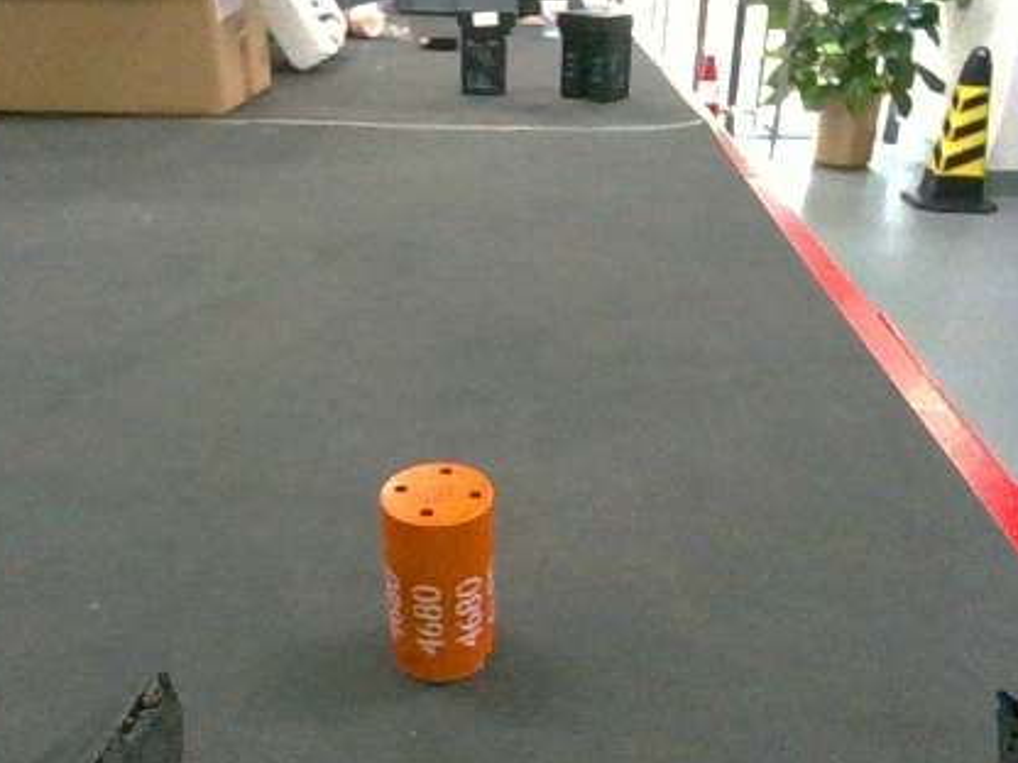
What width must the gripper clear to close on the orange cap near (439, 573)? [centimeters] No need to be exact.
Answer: 4 cm
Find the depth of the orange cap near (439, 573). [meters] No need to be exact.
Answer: 0.37 m
